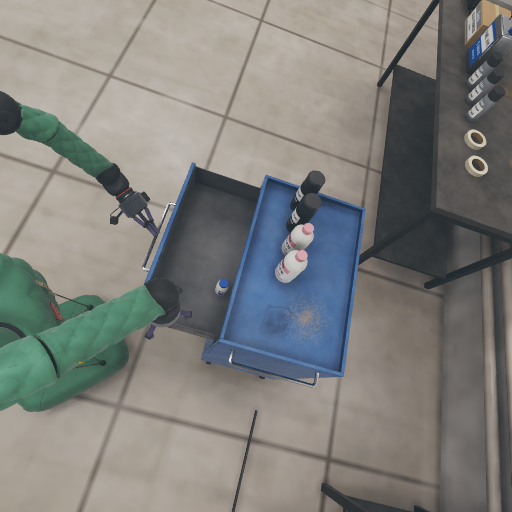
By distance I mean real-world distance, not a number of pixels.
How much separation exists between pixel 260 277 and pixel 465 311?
1743 millimetres

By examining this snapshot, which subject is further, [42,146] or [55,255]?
[42,146]

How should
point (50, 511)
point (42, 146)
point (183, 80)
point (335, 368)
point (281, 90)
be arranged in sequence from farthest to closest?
1. point (281, 90)
2. point (183, 80)
3. point (42, 146)
4. point (50, 511)
5. point (335, 368)

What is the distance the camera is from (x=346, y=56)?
3163 mm

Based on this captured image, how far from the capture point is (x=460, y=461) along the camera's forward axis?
1.919 metres

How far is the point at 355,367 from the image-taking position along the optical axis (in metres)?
2.147

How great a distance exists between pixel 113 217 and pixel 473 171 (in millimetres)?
1688

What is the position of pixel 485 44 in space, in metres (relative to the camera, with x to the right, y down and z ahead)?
(1.274, -1.174, 1.881)

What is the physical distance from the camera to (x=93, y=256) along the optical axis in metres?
2.038

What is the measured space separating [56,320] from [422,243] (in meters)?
2.183

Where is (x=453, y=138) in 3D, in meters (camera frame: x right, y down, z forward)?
(1.035, -0.616, 1.776)

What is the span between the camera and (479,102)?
1.758 metres

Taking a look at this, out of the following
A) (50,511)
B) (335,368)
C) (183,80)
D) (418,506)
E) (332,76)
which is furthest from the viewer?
(332,76)

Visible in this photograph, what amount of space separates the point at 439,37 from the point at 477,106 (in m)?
0.665

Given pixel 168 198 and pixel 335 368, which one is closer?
pixel 335 368

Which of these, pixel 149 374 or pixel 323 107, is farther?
pixel 323 107

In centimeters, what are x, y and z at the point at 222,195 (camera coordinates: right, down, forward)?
(-14.1, -25.4, 142.5)

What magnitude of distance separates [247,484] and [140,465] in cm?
56.7

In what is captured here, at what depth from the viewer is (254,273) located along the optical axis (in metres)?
1.173

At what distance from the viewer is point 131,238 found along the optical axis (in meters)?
2.126

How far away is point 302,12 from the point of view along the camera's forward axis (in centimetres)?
324.7

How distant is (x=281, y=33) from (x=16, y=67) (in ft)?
7.066

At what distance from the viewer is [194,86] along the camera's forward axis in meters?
2.654
